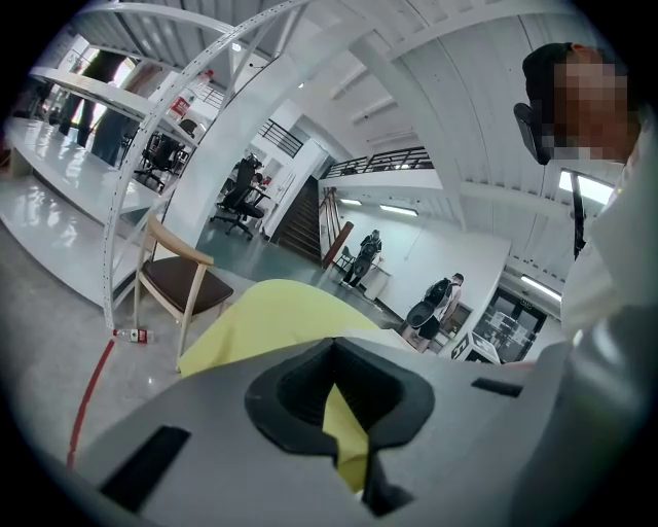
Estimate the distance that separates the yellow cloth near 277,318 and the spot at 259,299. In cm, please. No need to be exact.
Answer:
Roughly 7 cm.
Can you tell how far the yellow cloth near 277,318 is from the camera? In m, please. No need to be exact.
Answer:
Roughly 0.33 m.
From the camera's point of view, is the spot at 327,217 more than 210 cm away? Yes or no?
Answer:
Yes.
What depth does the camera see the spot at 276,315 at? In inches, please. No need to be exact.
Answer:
Roughly 13 in.
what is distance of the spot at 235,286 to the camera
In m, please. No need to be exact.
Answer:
Roughly 1.04 m.
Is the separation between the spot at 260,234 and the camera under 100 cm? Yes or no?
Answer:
No.
